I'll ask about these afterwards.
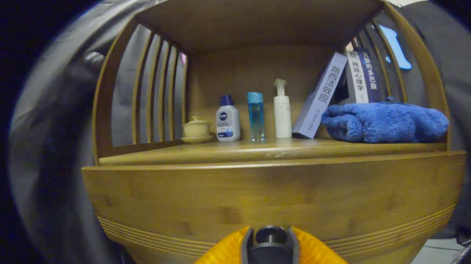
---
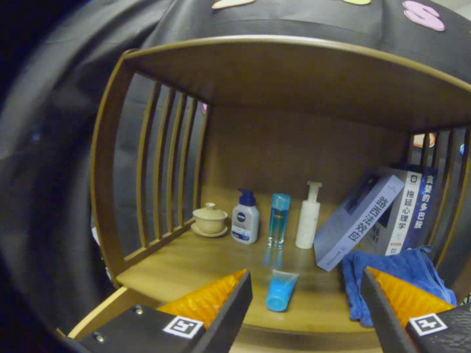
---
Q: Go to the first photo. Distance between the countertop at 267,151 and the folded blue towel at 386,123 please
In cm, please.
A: 14.6 centimetres
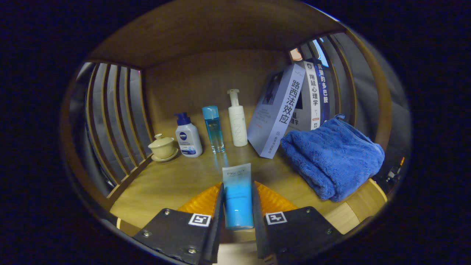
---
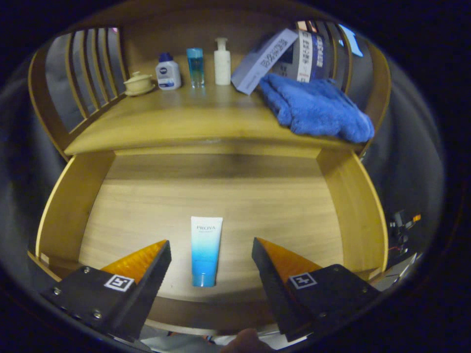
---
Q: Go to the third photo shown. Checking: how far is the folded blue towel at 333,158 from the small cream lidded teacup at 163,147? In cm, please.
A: 37.6 centimetres
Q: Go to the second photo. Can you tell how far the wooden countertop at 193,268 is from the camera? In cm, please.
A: 37.1 centimetres
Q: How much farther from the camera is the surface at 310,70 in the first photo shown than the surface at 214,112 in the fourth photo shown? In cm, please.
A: 25.7 centimetres
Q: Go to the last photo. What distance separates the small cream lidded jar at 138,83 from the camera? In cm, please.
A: 29.9 centimetres
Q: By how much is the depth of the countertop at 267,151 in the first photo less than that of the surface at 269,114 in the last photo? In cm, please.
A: 10.1 centimetres
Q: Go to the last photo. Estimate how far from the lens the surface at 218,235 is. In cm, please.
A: 21.8 centimetres
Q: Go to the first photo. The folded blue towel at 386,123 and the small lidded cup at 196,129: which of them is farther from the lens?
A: the small lidded cup
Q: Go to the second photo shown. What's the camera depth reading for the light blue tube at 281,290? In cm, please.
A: 26.4 centimetres
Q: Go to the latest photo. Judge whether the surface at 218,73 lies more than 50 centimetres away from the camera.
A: no
